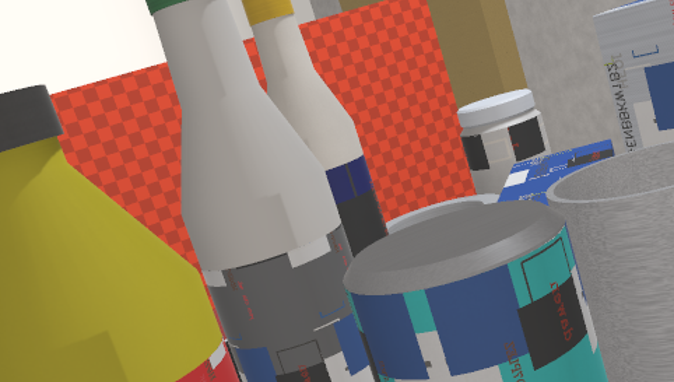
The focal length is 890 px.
> Identify whichever of the bottle located at <271, 258> and the spot at <354, 211> lies farther from the camera.
the spot at <354, 211>
> Identify whichever of the spot at <241, 151> and the spot at <501, 172> lies farther from the camera.
the spot at <501, 172>
> Identify whichever of the spot at <502, 20> and the spot at <597, 181> lies farther from the camera.
the spot at <502, 20>
